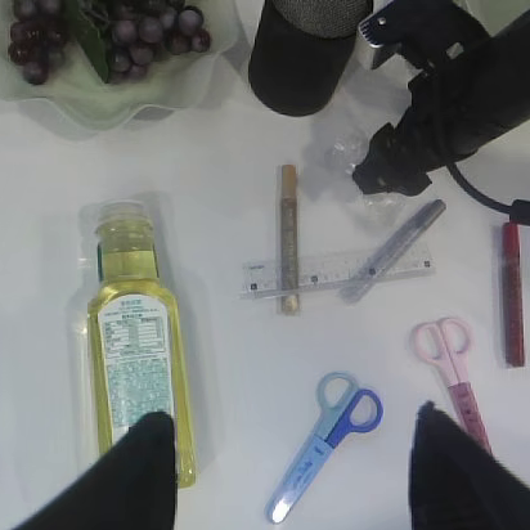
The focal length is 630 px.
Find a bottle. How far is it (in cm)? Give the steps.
Position in the image: (134, 349)
Edge pixels: (88, 353), (182, 342)
Apparent size = √((182 − 88)² + (353 − 342)²) = 95 px
True size ≈ 6.1 cm
Distance = focal length × true size / apparent size = 630 × 6.1 / 95 = 40.5 cm
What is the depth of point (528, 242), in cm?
57.0
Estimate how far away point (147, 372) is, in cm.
40.5
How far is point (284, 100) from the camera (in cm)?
54.2
